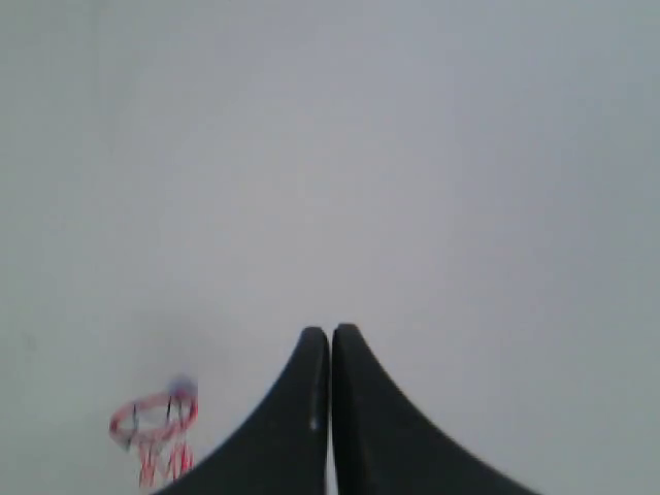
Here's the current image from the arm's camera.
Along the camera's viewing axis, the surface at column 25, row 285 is 38.4 cm out.
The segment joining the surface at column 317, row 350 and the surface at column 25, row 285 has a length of 36.1 cm.
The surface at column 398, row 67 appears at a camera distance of 35.8 cm.
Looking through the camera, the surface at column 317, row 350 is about 10.1 cm away.
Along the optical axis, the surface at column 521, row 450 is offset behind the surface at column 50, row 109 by 6.2 cm.
